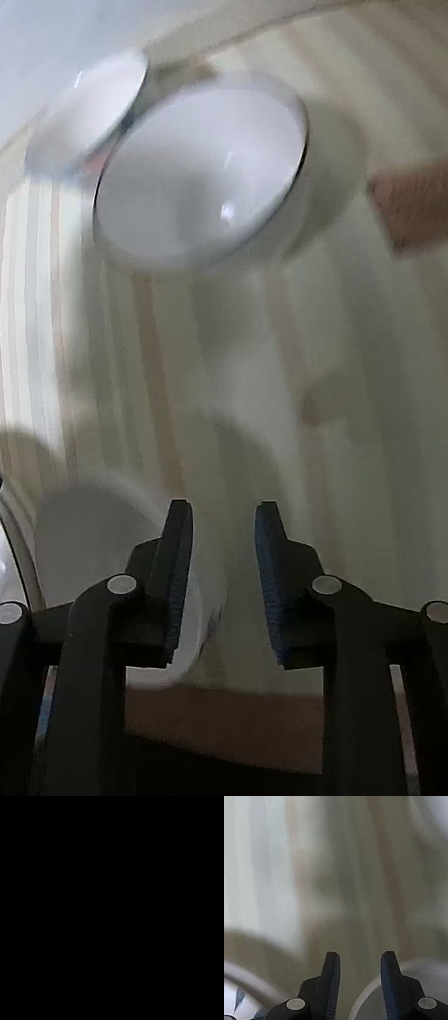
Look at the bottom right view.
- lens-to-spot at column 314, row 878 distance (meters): 0.22
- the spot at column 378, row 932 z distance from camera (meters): 0.21
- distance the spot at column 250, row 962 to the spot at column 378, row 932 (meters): 0.12
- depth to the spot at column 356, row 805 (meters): 0.23
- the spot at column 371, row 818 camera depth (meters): 0.23
